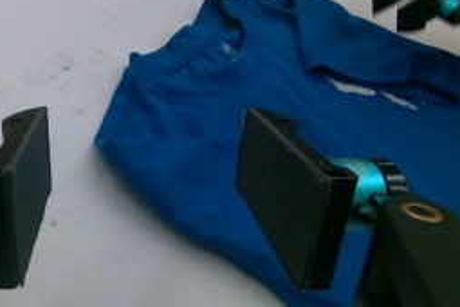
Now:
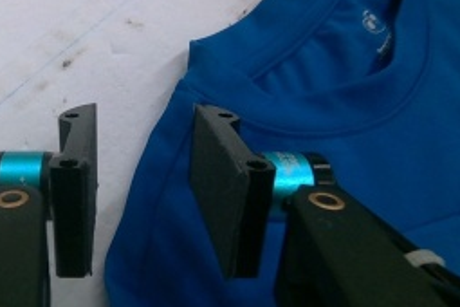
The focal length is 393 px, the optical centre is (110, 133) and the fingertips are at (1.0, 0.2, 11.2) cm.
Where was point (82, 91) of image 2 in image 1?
[75, 79]
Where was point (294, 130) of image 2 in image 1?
[186, 92]
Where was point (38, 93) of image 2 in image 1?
[52, 80]
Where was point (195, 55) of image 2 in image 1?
[134, 61]
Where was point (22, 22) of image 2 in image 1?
[40, 50]
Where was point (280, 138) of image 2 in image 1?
[180, 95]
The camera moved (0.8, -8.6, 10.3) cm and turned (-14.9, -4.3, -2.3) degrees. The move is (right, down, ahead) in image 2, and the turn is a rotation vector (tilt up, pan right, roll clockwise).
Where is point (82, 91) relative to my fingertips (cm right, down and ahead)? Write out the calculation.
In image 1: (75, 79)
Lens distortion: small
Without the rotation = (75, 79) rotated by (14.9, 4.3, 2.3) degrees = (108, -32)
Shift in y = -32 - 91 = -123 px
Pixels from centre = -32 - 133 = -165 px
Depth = (focal length * move down - pixels from centre * move ahead) / shift = (393 * (-8.6) - (-165) * 10.3) / (-123) = (-3379.8 - (-1699.5)) / (-123) = -1680.3 / (-123) = 13.7 cm
Right of the camera = (x - centre x) * depth / focal length = (82 - 110) * 13.7 / 393 = -1.0 cm
Down from the camera = (y - centre y) * depth / focal length = (91 - 133) * 13.7 / 393 = -1.5 cm
From the fingertips = (right, down, depth) - fingertips = (-1.0, -1.5, 13.7) - (1.0, 0.2, 11.2) = (-2.0, -1.7, 2.5) cm
Is that point where the fingertips would close? no
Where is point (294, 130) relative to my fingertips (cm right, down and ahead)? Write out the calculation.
In image 1: (186, 92)
Lens distortion: small
Without the rotation = (186, 92) rotated by (14.9, 4.3, 2.3) degrees = (227, -14)
Shift in y = -14 - 130 = -144 px
Pixels from centre = -14 - 133 = -147 px
Depth = (focal length * move down - pixels from centre * move ahead) / shift = (393 * (-8.6) - (-147) * 10.3) / (-144) = (-3379.8 - (-1514.1)) / (-144) = -1865.7 / (-144) = 13.0 cm
Right of the camera = (x - centre x) * depth / focal length = (294 - 110) * 13.0 / 393 = 6.1 cm
Down from the camera = (y - centre y) * depth / focal length = (130 - 133) * 13.0 / 393 = -0.1 cm
From the fingertips = (right, down, depth) - fingertips = (6.1, -0.1, 13.0) - (1.0, 0.2, 11.2) = (5.1, -0.3, 1.8) cm
Is that point where the fingertips would close? no
